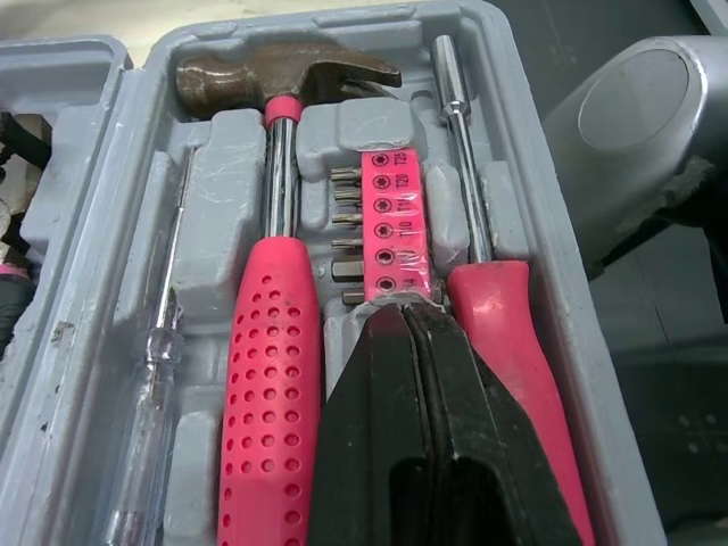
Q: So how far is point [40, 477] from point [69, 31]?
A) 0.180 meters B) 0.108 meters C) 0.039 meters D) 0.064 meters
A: A
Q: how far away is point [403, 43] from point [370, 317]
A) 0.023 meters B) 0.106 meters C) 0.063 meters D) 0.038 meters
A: B
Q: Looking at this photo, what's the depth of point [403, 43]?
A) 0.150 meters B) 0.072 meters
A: A
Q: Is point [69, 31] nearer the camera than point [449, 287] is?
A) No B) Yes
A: A
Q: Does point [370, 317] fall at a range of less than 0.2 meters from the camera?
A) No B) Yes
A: B
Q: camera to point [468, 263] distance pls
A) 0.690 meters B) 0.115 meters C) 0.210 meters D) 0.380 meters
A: B
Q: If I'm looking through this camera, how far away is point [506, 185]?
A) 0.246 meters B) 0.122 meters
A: B
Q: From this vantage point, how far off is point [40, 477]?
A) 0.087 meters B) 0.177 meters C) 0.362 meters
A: A
